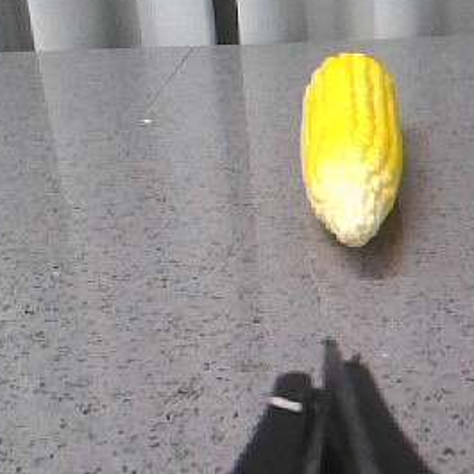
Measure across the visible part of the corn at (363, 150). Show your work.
True size ≈ 4.5 cm
Endpoints: (301, 150), (403, 150)
Apparent size = 403 - 301 = 102 px
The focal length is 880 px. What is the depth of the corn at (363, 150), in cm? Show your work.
Distance from the camera = focal length × true size / apparent size = 880 × 4.5 / 102 = 38.8 cm
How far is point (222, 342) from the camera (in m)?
0.310
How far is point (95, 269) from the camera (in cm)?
36.8
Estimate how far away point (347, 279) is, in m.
0.346
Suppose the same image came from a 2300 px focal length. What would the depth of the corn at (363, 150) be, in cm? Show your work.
Distance from the camera = focal length × true size / apparent size = 2300 × 4.5 / 102 = 101.5 cm
